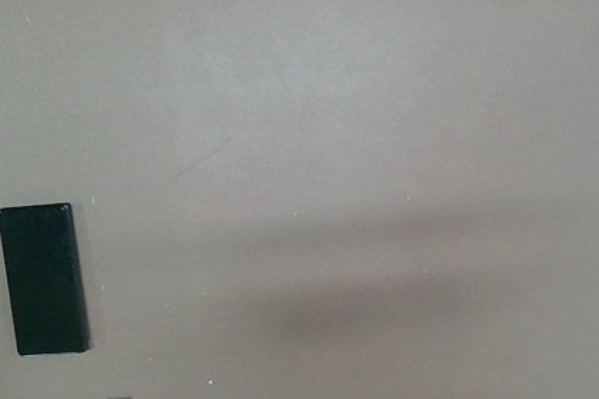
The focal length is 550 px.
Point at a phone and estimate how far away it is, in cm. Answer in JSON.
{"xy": [43, 279], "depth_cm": 56.8}
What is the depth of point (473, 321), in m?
0.587
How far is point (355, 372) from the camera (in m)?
0.591
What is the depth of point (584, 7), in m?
0.549
